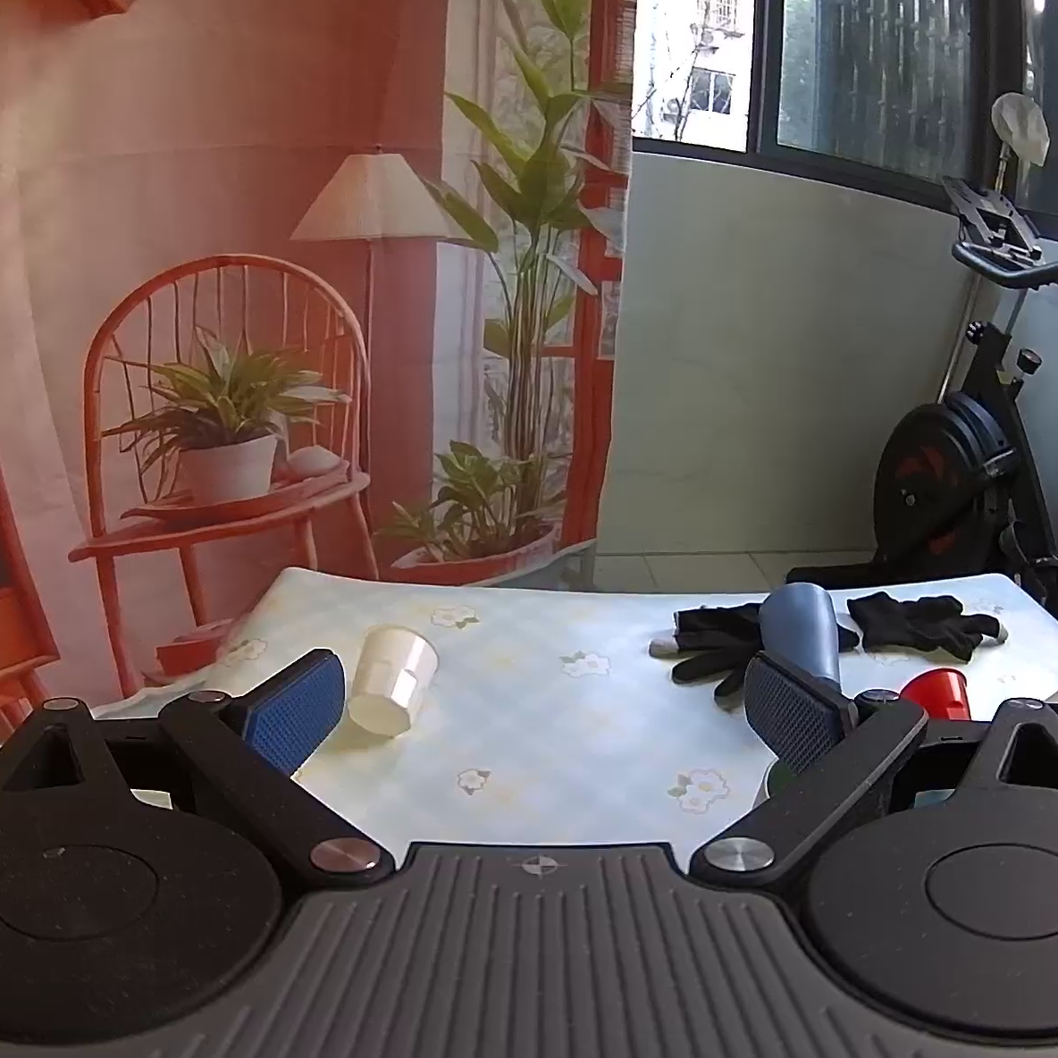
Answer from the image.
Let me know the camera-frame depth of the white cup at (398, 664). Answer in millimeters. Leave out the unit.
468
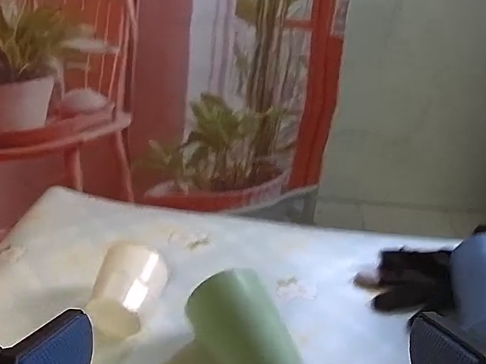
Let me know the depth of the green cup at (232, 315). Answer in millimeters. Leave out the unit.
399
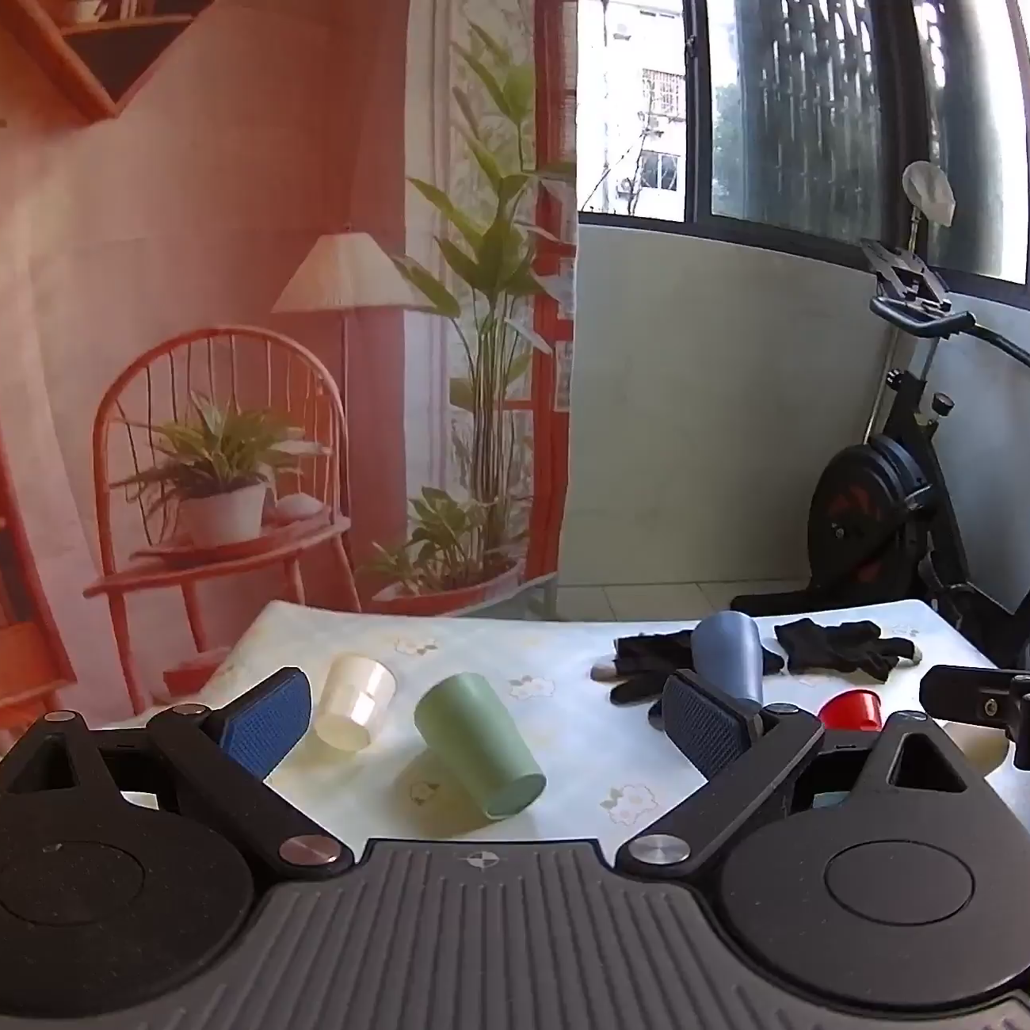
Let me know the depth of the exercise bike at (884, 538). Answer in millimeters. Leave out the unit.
1148
